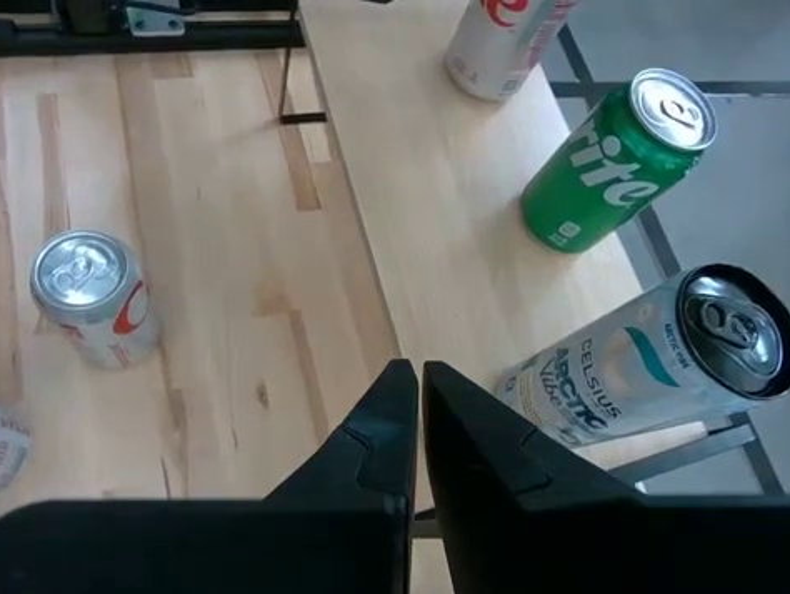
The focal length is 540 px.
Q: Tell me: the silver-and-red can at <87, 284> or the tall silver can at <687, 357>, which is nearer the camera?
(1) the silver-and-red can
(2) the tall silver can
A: (2) the tall silver can
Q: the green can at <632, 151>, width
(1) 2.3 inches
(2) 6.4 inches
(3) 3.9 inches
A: (1) 2.3 inches
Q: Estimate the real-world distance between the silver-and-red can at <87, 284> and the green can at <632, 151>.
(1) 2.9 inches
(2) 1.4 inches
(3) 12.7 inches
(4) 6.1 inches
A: (3) 12.7 inches
